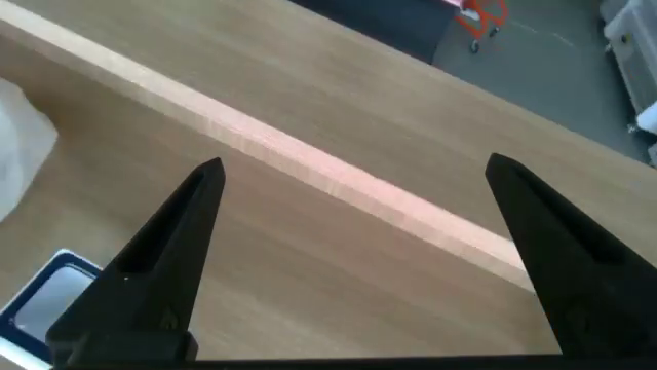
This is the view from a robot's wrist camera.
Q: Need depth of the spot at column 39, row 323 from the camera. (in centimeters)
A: 33.2 cm.
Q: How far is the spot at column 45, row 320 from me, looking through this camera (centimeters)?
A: 33.4 cm.
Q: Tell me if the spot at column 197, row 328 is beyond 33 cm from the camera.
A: Yes.
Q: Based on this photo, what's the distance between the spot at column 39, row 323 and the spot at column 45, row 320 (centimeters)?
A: 0.5 cm.
